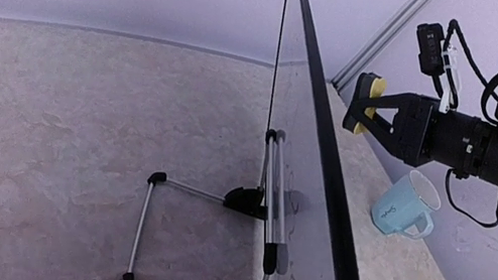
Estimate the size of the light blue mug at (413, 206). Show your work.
Physical span ≈ 12.3 cm
Endpoints: (386, 234), (434, 186)
Apparent span = √((434 − 386)² + (234 − 186)²) = 68 px
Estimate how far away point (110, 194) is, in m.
0.356
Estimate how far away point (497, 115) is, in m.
0.297
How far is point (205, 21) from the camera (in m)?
0.613
